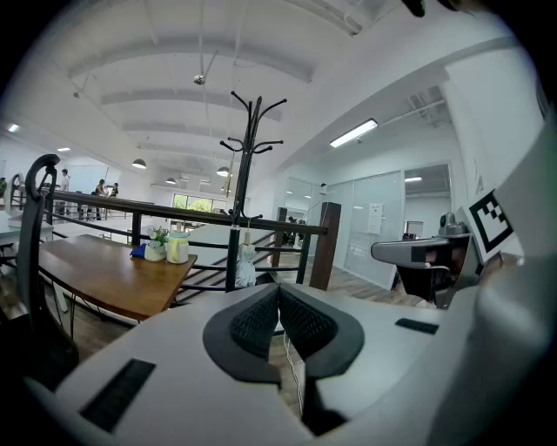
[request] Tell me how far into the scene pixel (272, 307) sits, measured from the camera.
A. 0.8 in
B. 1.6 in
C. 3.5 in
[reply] C.
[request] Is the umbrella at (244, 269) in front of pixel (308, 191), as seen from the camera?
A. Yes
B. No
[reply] A.
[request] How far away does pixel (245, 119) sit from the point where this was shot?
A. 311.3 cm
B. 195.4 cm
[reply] A.
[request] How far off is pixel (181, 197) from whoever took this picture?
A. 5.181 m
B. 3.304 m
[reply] A.
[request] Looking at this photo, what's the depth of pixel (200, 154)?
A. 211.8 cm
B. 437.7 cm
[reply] B.
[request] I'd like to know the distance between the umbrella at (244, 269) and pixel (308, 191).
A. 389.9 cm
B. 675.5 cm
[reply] A.
